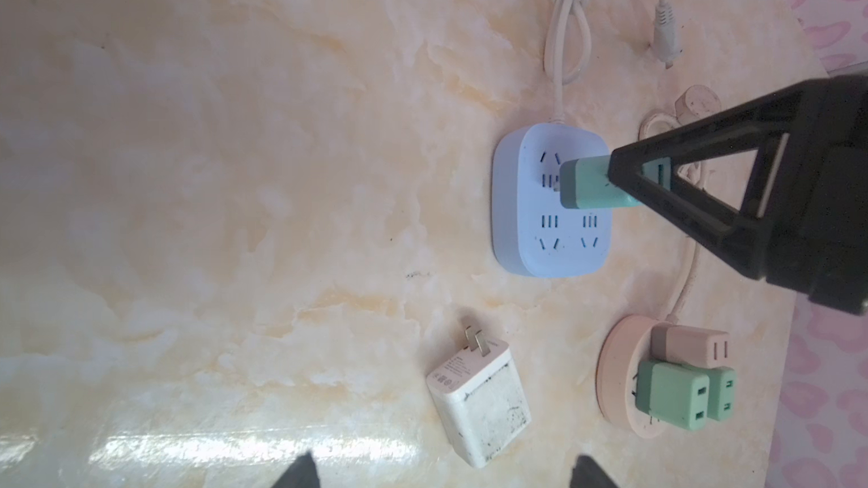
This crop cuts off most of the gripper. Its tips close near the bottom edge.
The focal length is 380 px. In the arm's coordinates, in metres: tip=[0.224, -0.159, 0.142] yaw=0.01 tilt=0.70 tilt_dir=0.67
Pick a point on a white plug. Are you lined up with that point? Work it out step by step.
White plug: at (476, 387)
Spot straight below the gripper: (306, 347)
Gap right in the image: about 0.091 m
Gap up in the image: about -0.030 m
Image right, in the arm's axes = (cos(yaw), sin(yaw)) = (cos(0.01), sin(0.01)) = (1.000, 0.010)
Image up, in the arm's axes = (-sin(yaw), cos(yaw)) = (-0.010, 1.000)
Move = gap right * image right + gap up * image up = 0.091 * (1.000, 0.010) + (-0.030) * (-0.010, 1.000) = (0.091, -0.029) m
Target = tip + move = (0.224, -0.159) + (0.091, -0.029) = (0.315, -0.188) m
Length of the move = sqrt(0.091^2 + (-0.029)^2) = 0.096 m
Lined up (within 0.02 m)? 0.096 >= 0.02, so no
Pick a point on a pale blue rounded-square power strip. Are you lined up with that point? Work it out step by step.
Pale blue rounded-square power strip: at (552, 241)
Spot straight below the gripper: (306, 347)
Gap right in the image: about 0.155 m
Gap up in the image: about 0.052 m
Image right, in the arm's axes = (cos(yaw), sin(yaw)) = (cos(0.01), sin(0.01)) = (1.000, 0.010)
Image up, in the arm's axes = (-sin(yaw), cos(yaw)) = (-0.010, 1.000)
Move = gap right * image right + gap up * image up = 0.155 * (1.000, 0.010) + 0.052 * (-0.010, 1.000) = (0.154, 0.054) m
Target = tip + move = (0.224, -0.159) + (0.154, 0.054) = (0.378, -0.105) m
Length of the move = sqrt(0.154^2 + 0.054^2) = 0.163 m
Lined up (within 0.02 m)? 0.163 >= 0.02, so no
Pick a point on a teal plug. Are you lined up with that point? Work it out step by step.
Teal plug: at (672, 387)
Spot straight below the gripper: (306, 347)
Gap right in the image: about 0.261 m
Gap up in the image: about -0.057 m
Image right, in the arm's axes = (cos(yaw), sin(yaw)) = (cos(0.01), sin(0.01)) = (1.000, 0.010)
Image up, in the arm's axes = (-sin(yaw), cos(yaw)) = (-0.010, 1.000)
Move = gap right * image right + gap up * image up = 0.261 * (1.000, 0.010) + (-0.057) * (-0.010, 1.000) = (0.262, -0.054) m
Target = tip + move = (0.224, -0.159) + (0.262, -0.054) = (0.486, -0.213) m
Length of the move = sqrt(0.262^2 + (-0.054)^2) = 0.268 m
Lined up (within 0.02 m)? 0.268 >= 0.02, so no
